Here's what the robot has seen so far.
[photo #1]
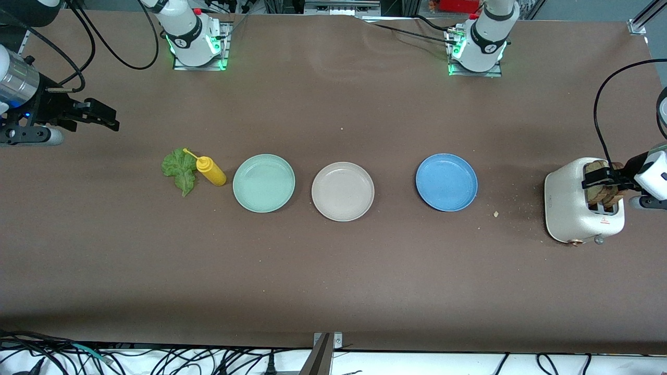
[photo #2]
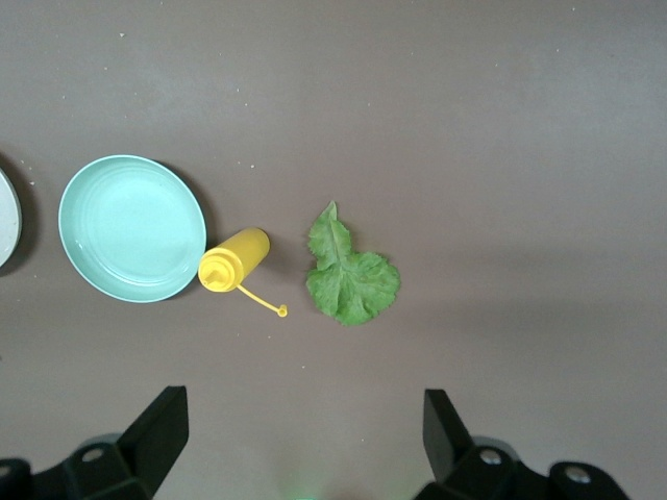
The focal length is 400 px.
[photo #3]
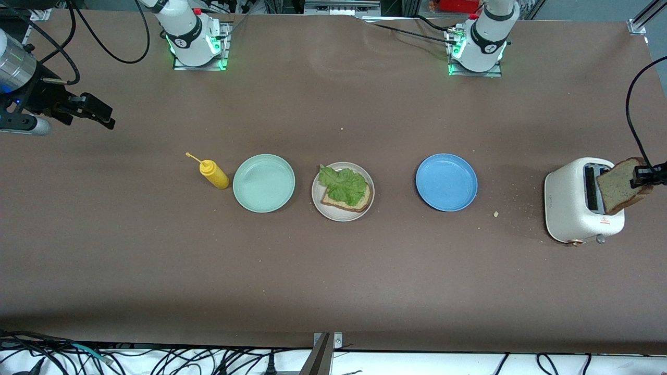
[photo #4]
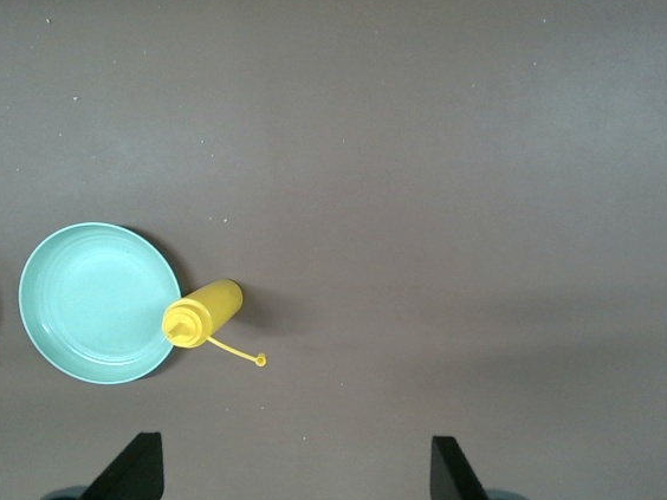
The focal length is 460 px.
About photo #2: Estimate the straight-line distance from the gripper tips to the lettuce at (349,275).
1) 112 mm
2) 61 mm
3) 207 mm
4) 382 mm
4
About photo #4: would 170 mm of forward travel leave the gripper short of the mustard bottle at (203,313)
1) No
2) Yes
2
